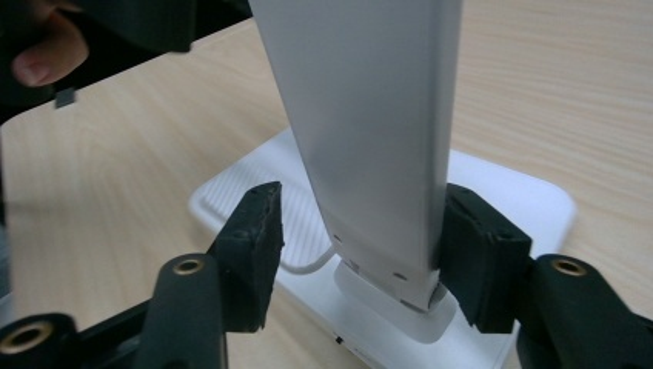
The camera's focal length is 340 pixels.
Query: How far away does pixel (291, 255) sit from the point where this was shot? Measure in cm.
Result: 17.0cm
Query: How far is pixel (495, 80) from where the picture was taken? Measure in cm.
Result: 26.2cm
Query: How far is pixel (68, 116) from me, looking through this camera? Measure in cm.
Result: 34.4cm
